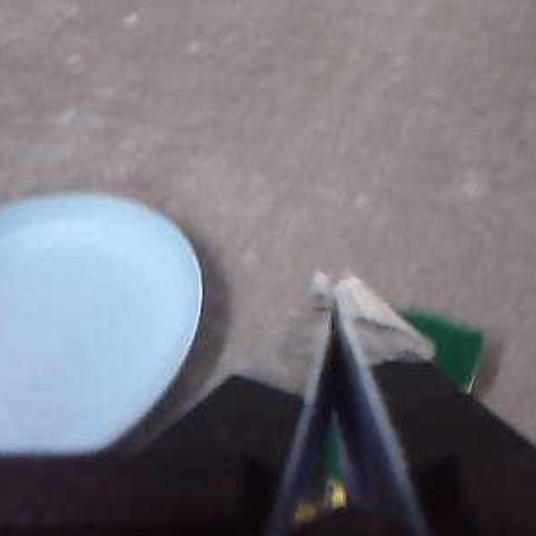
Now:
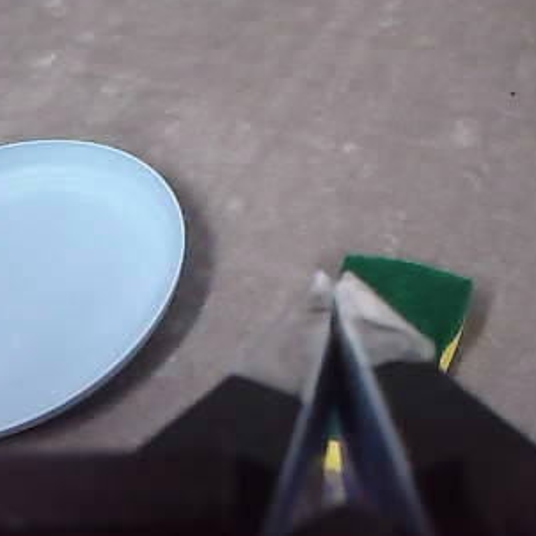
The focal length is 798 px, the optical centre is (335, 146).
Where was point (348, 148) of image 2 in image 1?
[360, 200]
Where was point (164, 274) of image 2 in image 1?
[180, 327]
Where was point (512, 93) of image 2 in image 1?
[520, 144]
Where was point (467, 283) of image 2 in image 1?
[479, 333]
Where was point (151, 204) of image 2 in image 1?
[169, 258]
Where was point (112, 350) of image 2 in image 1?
[132, 403]
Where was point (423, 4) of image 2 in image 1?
[431, 57]
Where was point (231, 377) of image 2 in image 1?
on the gripper
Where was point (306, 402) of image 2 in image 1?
on the gripper
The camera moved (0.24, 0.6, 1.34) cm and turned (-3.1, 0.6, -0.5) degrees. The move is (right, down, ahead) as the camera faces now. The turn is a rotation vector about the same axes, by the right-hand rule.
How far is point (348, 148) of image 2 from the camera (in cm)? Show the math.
Same point in image 1: (360, 200)
Lens distortion: small
Corrected for the turn = (360, 200) rotated by (3.1, -0.6, 0.5) degrees = (351, 157)
Parallax in y = 157 - 148 = 9 px, too small to triangulate
Depth by eye ~ 52.3 cm
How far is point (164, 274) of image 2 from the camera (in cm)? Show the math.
Same point in image 1: (180, 327)
Lens distortion: small
Corrected for the turn = (180, 327) rotated by (3.1, -0.6, 0.5) degrees = (172, 281)
Parallax in x = 172 - 164 = 8 px, too small to triangulate
Depth by eye ~ 43.8 cm
